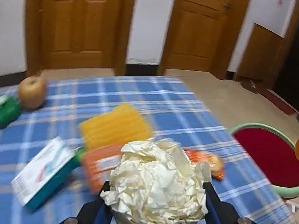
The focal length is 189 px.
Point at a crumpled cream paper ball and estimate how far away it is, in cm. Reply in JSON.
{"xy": [158, 189], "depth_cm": 9.2}
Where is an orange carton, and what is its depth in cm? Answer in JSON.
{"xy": [100, 162], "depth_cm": 18.6}
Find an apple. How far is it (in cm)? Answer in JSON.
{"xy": [31, 91], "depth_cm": 29.9}
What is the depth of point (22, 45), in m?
1.178
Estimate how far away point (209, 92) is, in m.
1.920
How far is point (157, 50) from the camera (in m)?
1.774
